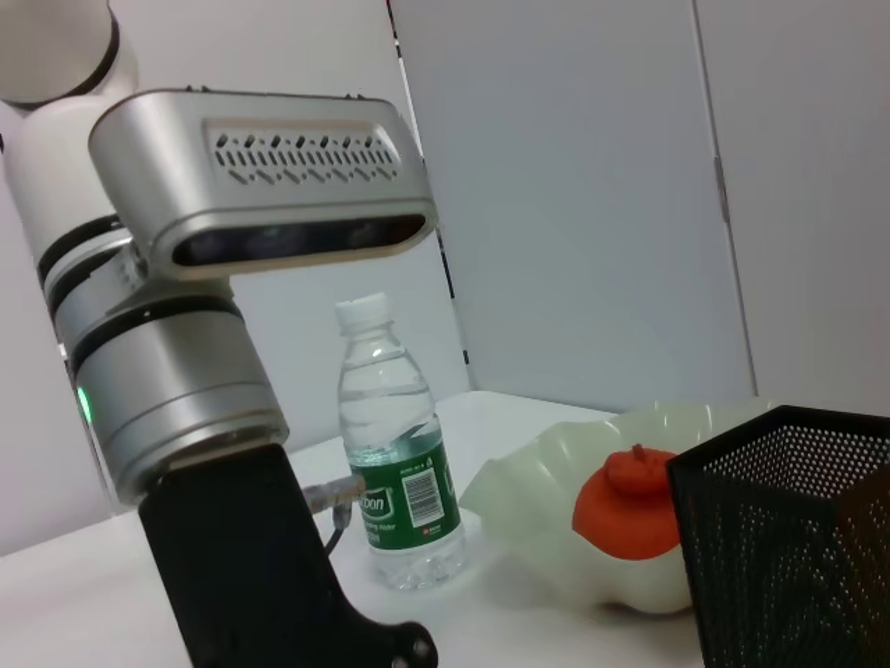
Prompt: Report x, y, z in m for the bottle, relative to the camera, with axes x forward, y right, z up.
Response: (0.497, -0.037, -0.056)

